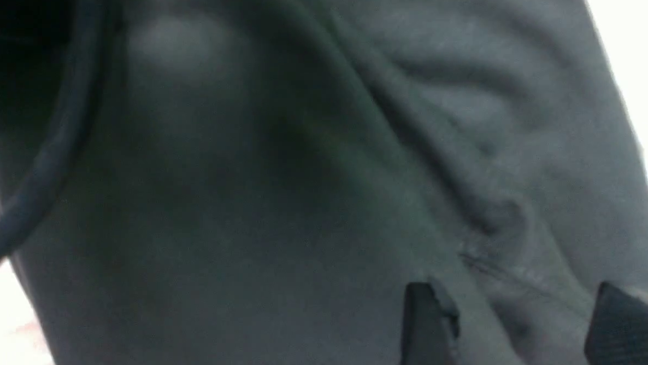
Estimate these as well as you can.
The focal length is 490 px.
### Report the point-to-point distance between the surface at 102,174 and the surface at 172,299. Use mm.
Approximately 54 mm.

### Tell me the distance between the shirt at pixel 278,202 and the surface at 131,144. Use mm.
It comes to 59 mm.

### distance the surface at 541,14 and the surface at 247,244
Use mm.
My estimate is 145 mm.

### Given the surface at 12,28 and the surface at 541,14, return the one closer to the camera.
That's the surface at 12,28.

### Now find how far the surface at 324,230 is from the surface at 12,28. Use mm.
Roughly 126 mm in a straight line.

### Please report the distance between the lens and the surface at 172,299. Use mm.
I'd say 187 mm.

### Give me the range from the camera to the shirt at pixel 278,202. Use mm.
190 mm.

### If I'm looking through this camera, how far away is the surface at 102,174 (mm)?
Roughly 189 mm from the viewpoint.

